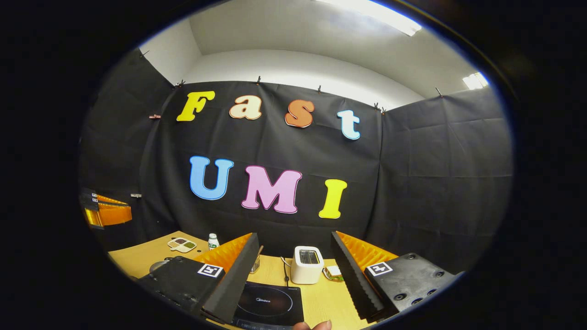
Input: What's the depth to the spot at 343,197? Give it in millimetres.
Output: 1007 mm
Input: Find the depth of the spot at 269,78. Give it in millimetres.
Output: 1251 mm
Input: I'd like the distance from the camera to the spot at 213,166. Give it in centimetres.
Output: 93.1 cm
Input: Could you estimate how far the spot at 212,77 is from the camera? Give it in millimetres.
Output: 1101 mm
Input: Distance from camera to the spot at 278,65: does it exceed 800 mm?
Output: yes
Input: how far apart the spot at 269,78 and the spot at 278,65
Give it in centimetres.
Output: 32.0 cm
